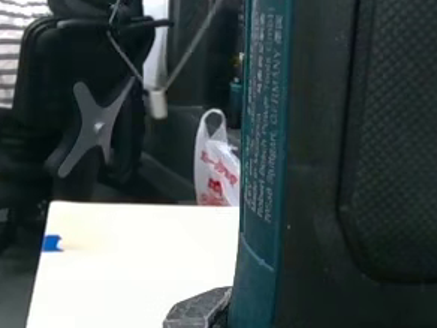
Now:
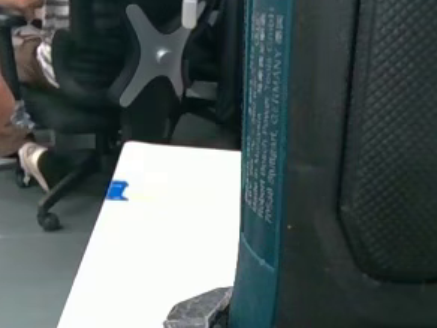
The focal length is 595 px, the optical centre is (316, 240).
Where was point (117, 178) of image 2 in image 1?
[49, 233]
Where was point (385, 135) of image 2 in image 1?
on the gripper
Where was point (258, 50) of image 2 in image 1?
on the gripper
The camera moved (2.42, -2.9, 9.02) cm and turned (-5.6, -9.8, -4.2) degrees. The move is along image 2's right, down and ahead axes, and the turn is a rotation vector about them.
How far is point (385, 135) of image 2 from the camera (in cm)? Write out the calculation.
In image 1: it moves with the camera, so can't triangulate
Depth by eye ≈ 6.1 cm
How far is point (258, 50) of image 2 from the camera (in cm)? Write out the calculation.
In image 1: it moves with the camera, so can't triangulate
Depth by eye ≈ 6.4 cm
